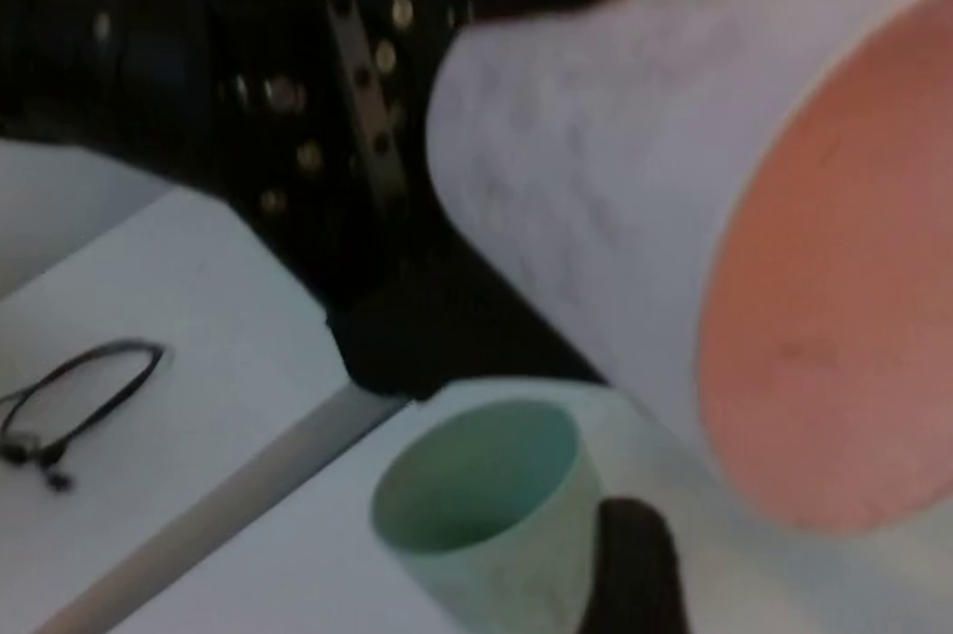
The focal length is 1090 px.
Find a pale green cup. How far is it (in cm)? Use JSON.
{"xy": [489, 503], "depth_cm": 41.5}
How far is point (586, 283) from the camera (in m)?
0.14
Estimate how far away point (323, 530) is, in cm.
54.0
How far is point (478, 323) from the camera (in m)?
0.21
